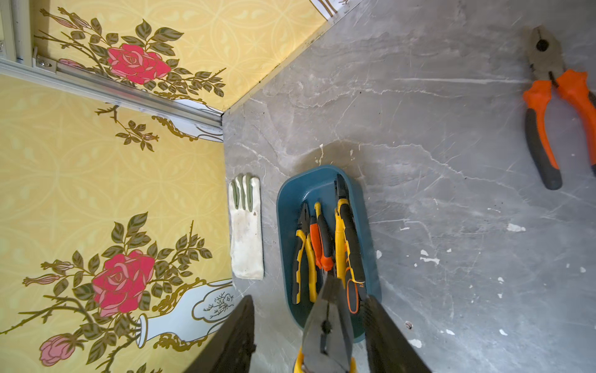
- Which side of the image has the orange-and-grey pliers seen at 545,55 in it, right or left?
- right
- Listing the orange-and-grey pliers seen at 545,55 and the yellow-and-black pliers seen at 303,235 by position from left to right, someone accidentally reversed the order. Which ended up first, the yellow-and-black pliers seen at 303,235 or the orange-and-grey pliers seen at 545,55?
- the orange-and-grey pliers
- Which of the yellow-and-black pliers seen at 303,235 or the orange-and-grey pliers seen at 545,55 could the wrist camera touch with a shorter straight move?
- the orange-and-grey pliers
